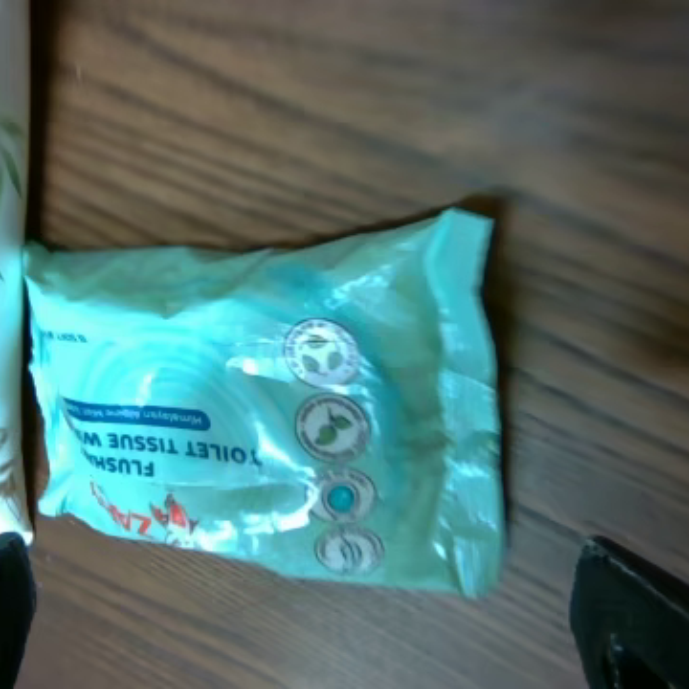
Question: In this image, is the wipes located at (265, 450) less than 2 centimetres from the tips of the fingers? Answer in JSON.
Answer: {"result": false}

